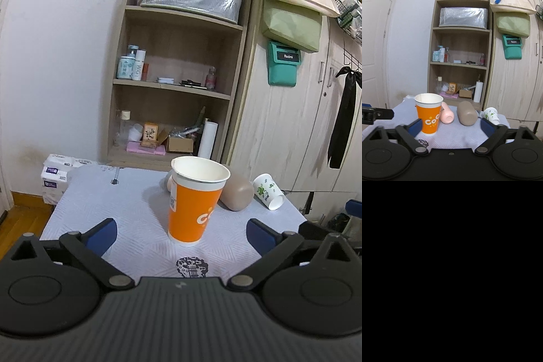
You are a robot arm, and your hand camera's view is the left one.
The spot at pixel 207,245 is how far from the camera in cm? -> approx. 35.9 cm
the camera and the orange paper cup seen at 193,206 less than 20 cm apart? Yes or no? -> no
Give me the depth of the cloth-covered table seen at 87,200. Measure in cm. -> approx. 40.6 cm
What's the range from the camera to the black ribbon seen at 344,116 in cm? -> approx. 68.4 cm
